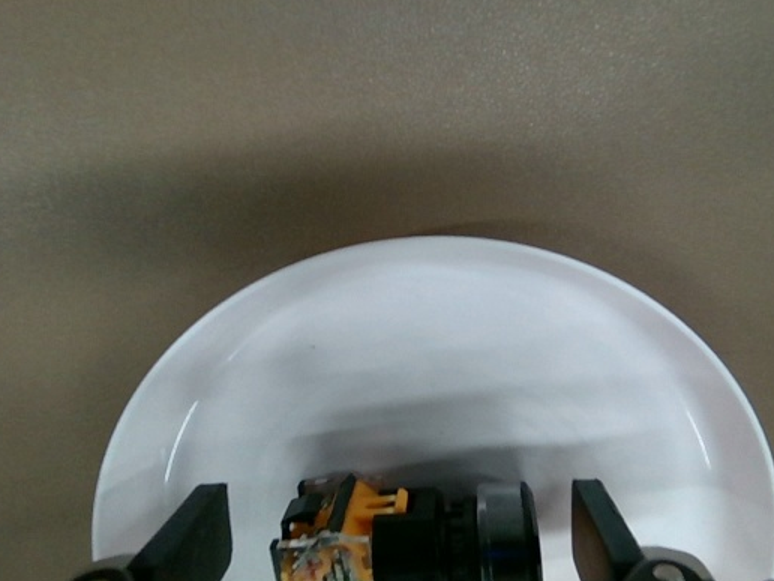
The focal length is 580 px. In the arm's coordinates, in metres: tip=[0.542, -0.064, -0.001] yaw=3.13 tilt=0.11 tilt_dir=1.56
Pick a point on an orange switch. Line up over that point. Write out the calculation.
Orange switch: pixel (407, 556)
Where the gripper would land: (400, 491)
Gap right in the picture ≈ 0.002 m
Gap up in the picture ≈ -0.006 m
Picture right, in the arm's axes = (cos(yaw), sin(yaw)) = (cos(3.13), sin(3.13)) = (-1.000, 0.012)
Picture up, in the arm's axes = (-sin(yaw), cos(yaw)) = (-0.012, -1.000)
Move = gap right × picture right + gap up × picture up = 0.002 × (-1.000, 0.012) + (-0.006) × (-0.012, -1.000) = (-0.002, 0.006) m
Goal = tip + move = (0.542, -0.064) + (-0.002, 0.006) = (0.540, -0.058) m
Distance to move = √((-0.002)² + 0.006²) = 0.006 m
Already lined up (within 0.02 m)? 0.006 < 0.02, so yes
